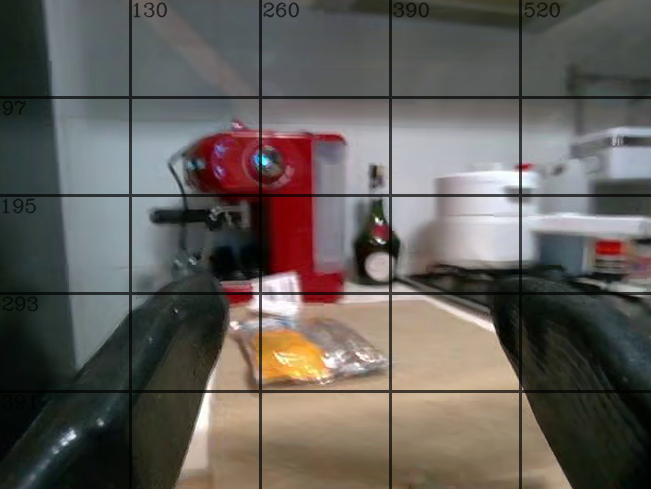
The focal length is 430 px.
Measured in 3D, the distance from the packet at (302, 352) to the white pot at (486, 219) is 0.50 meters.
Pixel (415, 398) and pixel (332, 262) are 0.37 meters apart.
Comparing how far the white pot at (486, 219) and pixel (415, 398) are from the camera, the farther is the white pot at (486, 219).
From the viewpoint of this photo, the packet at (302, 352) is 0.41 meters away.
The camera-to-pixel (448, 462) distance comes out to 0.37 meters.
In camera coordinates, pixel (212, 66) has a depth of 0.86 meters.
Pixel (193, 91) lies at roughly 0.85 meters from the camera.
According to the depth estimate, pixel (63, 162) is 0.81 meters from the camera.
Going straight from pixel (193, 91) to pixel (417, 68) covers 0.48 meters.
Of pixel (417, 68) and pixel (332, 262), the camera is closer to pixel (332, 262).
